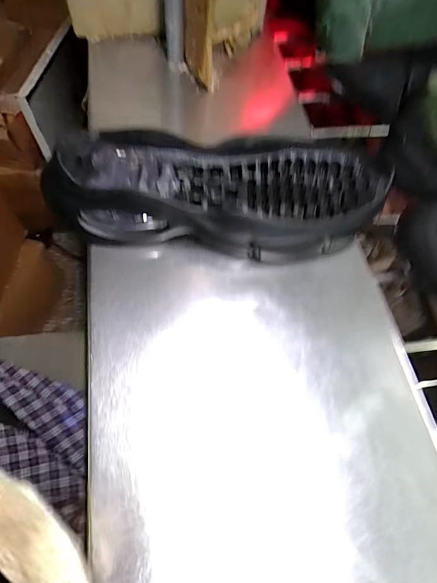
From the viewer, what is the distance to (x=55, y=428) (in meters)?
0.362

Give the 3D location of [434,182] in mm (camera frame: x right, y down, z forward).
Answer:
(221, -111, 382)

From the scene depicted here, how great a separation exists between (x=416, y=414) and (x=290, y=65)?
1.633 ft

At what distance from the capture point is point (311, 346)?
0.948 ft

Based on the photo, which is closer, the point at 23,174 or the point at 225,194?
the point at 225,194

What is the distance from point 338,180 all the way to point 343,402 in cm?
20.0

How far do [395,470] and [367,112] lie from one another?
40.8 centimetres

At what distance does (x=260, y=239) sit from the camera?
306 mm

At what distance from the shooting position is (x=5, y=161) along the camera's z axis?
945 millimetres

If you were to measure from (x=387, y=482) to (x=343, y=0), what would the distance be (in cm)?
47.8

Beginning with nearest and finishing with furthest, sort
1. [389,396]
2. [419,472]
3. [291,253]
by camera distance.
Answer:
[419,472], [389,396], [291,253]

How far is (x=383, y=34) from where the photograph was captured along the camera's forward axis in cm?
44.1

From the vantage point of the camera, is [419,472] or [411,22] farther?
[411,22]

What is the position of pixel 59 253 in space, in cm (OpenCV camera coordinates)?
(-47.8, -11.4, 112.2)

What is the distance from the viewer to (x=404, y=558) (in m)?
0.227

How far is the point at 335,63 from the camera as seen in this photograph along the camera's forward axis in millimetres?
470

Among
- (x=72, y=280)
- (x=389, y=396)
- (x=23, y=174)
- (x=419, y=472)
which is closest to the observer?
(x=419, y=472)

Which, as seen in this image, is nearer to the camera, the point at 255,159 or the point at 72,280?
the point at 255,159

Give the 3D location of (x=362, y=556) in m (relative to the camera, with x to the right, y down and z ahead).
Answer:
(0.087, 0.161, 0.227)

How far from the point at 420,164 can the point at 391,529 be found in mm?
329

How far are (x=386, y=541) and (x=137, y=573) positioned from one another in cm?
15.1

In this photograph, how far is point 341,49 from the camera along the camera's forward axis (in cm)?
45.2

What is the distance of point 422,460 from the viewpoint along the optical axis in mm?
252
